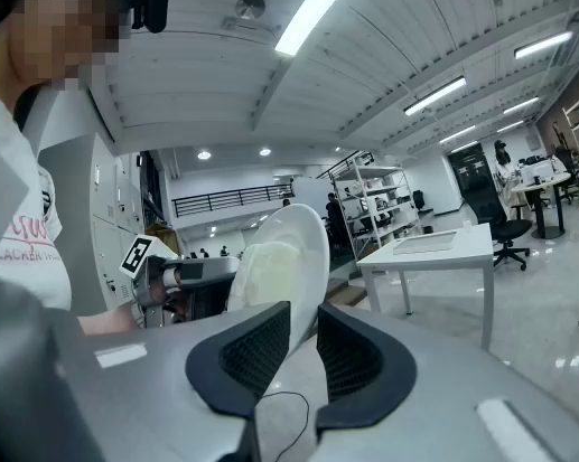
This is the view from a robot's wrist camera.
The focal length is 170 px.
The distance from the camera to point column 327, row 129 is 2.8 m.
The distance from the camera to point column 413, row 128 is 3.0 m.
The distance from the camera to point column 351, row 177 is 2.8 m.
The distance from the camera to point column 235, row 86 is 1.5 m.
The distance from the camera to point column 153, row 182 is 4.5 m.
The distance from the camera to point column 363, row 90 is 1.8 m.
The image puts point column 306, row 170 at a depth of 8.8 m.
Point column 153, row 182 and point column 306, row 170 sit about 7.0 m from each other.
